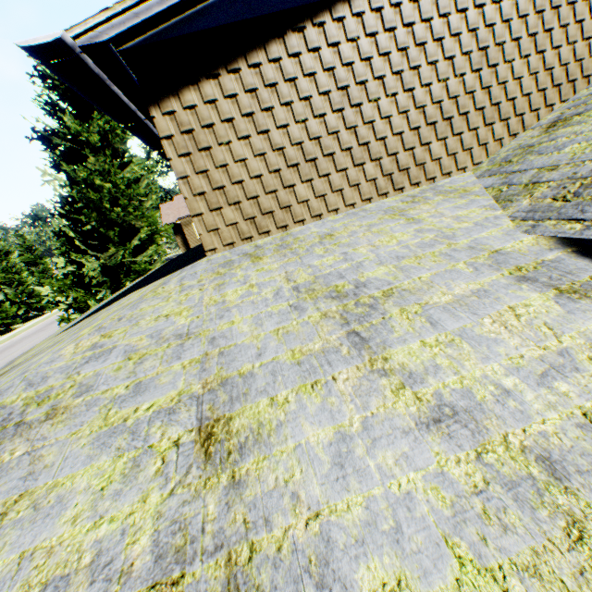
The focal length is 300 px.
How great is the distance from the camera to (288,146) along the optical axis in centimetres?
477

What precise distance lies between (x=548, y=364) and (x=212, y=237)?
14.8ft

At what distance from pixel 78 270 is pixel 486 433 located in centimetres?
1759

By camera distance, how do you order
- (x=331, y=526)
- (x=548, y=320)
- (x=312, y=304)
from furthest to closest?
(x=312, y=304), (x=548, y=320), (x=331, y=526)

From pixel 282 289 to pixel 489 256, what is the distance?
2059 mm

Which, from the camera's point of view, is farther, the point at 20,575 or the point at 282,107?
the point at 282,107

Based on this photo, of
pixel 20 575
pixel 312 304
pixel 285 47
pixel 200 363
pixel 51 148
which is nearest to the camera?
pixel 20 575

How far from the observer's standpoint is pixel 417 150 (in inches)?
204

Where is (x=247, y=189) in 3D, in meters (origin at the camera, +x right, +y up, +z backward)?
(-0.79, 1.74, -4.82)

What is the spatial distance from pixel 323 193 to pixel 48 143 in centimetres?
1594

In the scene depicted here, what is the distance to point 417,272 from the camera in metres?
2.88

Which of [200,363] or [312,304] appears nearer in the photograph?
[200,363]

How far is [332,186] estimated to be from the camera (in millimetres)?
5062

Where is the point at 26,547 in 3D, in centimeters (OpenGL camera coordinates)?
(-139, -130, -153)

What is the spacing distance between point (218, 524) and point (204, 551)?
11 cm

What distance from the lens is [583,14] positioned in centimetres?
511

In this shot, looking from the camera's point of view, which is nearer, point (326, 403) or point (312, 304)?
point (326, 403)

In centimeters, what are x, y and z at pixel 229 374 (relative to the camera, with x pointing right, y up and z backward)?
(-51, -60, -229)

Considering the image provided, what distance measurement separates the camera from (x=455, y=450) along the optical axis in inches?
55.7

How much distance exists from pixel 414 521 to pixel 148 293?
4.23 meters

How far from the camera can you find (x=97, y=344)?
128 inches

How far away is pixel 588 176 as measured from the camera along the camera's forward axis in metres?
3.15

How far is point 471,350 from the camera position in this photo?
75.0 inches
